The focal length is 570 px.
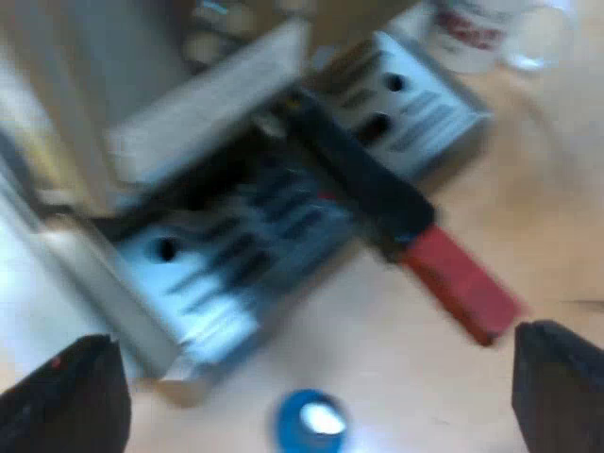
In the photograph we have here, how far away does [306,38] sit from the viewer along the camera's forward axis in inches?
7.41

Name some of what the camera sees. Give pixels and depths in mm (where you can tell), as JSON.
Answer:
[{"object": "slotted drip tray", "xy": [226, 250], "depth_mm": 364}, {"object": "clear glass", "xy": [538, 38]}, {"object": "blue tamper", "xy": [310, 422], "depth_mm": 364}]

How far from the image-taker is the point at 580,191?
49.7 centimetres

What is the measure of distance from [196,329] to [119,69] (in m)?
0.23

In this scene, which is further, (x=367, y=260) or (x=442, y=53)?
(x=442, y=53)

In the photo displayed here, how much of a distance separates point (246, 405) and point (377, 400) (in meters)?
0.09

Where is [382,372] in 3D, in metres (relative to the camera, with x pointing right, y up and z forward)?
(0.051, -0.092, 0.402)

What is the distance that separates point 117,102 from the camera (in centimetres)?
14.4

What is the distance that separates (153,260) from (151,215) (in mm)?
31

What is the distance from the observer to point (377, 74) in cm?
44.8

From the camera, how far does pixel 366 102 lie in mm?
433

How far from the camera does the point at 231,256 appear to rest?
36.2 centimetres

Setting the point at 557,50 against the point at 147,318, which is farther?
the point at 557,50

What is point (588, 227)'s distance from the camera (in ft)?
1.58

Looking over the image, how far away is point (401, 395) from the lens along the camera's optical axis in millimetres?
397

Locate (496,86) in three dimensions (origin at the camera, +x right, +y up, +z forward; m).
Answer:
(0.175, 0.145, 0.538)

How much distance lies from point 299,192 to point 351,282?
84mm

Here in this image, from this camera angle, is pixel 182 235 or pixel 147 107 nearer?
pixel 147 107
